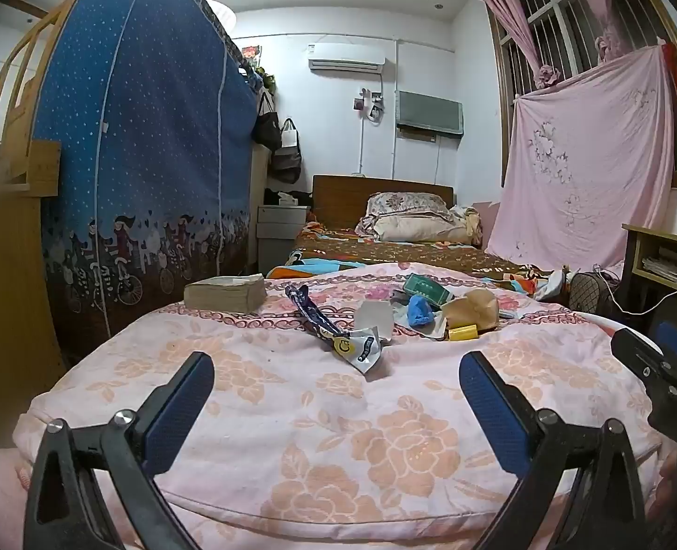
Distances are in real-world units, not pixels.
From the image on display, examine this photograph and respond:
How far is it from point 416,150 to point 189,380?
3043 mm

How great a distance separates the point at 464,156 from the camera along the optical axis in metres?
2.551

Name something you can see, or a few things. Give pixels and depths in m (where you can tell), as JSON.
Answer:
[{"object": "small yellow roll", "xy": [462, 333], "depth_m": 0.257}, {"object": "white paper scrap", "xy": [374, 320]}, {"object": "thick book", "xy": [226, 292], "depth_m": 0.339}, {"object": "pink floral quilt", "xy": [338, 444], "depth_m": 0.135}, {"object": "bed", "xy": [409, 248]}, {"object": "green packet", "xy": [427, 289], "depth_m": 0.332}]

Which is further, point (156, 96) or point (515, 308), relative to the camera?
point (156, 96)

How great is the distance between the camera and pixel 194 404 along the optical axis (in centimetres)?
8.5

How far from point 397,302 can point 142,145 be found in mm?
850

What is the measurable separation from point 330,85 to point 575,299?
2.833 m

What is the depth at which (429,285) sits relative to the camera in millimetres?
335

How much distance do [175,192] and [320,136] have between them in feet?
6.890

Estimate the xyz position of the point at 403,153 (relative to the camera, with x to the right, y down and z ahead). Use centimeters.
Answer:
(66.5, -123.2, 270.1)

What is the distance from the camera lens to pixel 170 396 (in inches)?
2.86

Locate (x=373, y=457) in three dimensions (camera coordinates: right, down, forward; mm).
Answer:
(18, 95, 128)

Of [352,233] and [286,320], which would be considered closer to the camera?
[286,320]

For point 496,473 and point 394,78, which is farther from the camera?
point 394,78

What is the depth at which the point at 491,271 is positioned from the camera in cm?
124.6

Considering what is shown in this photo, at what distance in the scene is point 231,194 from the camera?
1487 mm

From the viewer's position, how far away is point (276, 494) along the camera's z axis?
0.340 ft

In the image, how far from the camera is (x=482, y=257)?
1.652m
